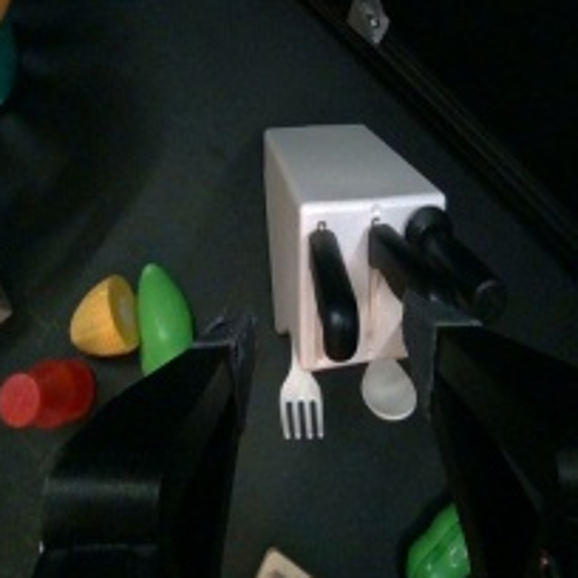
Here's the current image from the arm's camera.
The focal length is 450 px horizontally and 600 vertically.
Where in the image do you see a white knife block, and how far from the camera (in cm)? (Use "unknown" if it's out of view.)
(358, 228), 20.2 centimeters
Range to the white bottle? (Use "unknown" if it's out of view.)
unknown
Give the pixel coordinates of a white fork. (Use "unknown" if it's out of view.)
(298, 409)
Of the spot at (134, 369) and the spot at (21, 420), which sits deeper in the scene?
The spot at (134, 369)
